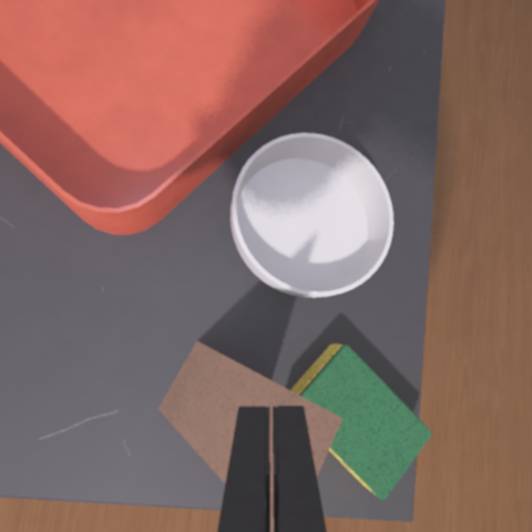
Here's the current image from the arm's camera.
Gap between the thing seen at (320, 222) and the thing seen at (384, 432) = 4 centimeters
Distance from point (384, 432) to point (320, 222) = 16 centimeters
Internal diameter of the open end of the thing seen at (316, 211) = 11 centimeters
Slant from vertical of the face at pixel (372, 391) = 90°
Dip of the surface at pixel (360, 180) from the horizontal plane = 83°
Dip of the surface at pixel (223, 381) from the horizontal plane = 65°
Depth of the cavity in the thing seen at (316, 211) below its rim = 3 centimeters
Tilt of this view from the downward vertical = 15°
